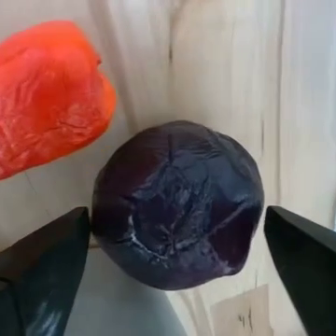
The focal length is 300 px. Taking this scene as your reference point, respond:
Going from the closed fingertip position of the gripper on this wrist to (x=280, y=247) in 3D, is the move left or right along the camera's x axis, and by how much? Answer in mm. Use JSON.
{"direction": "right", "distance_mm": 32}

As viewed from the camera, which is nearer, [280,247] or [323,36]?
[280,247]

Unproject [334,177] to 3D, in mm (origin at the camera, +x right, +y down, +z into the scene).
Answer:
(97, 6, 183)

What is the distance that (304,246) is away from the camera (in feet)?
0.279

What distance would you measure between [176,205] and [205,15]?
75 mm

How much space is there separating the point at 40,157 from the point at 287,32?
0.112m

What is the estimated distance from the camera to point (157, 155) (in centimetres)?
9.5

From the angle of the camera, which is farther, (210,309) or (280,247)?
(210,309)

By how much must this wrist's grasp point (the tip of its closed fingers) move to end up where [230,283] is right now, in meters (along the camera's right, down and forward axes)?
(0.038, 0.057, 0.091)

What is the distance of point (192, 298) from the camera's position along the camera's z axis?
19.6cm

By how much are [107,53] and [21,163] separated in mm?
53

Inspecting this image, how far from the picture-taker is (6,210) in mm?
127

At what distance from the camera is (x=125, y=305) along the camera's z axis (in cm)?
12.0

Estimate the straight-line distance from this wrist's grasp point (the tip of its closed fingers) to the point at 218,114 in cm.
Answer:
5.6

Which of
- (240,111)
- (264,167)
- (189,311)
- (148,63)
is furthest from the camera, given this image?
(189,311)

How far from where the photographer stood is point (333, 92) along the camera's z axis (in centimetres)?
15.4

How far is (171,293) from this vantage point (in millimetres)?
188

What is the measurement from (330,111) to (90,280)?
0.143 m

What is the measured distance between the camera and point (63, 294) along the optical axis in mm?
80

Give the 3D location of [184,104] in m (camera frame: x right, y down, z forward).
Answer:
(0.007, -0.028, 0.131)

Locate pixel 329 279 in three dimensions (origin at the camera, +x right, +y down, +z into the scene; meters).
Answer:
(0.039, 0.027, 0.076)

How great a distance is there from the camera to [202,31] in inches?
4.71

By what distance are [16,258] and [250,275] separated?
0.171 meters

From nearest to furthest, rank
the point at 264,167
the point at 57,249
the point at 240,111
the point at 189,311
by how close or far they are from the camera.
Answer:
the point at 57,249
the point at 240,111
the point at 264,167
the point at 189,311

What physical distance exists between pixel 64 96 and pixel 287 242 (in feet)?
0.255

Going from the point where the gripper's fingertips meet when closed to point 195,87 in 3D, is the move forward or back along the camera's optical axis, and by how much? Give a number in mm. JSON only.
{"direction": "forward", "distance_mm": 20}

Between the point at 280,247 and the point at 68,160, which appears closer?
the point at 280,247
